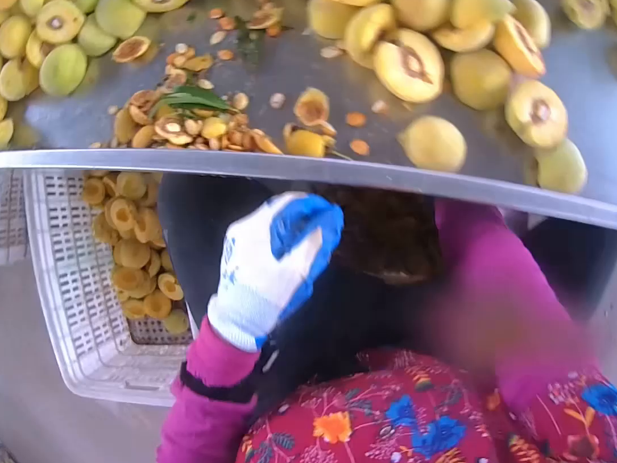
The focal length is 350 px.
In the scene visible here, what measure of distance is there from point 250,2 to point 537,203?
383 mm

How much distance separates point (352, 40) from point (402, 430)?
0.335 meters

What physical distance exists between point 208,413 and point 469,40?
0.413m

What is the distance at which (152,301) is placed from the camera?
777 mm

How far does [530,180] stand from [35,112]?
0.672 m

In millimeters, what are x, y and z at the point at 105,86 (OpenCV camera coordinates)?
(-262, -192, 373)

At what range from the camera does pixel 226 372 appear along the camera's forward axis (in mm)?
245

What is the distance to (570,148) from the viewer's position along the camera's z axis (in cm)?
29.2

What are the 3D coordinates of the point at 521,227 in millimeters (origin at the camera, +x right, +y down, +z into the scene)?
(323, -6, 461)

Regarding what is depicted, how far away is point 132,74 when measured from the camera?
1.214 feet

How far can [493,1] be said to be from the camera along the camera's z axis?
25.7cm

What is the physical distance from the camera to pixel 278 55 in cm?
34.3

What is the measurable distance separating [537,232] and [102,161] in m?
0.590

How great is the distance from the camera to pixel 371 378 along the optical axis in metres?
0.283

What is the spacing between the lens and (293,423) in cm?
24.8

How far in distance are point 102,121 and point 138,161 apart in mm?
126

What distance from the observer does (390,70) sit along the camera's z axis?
0.293m

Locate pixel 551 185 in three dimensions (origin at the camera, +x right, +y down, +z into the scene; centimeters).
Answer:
(26.0, -4.9, 30.5)
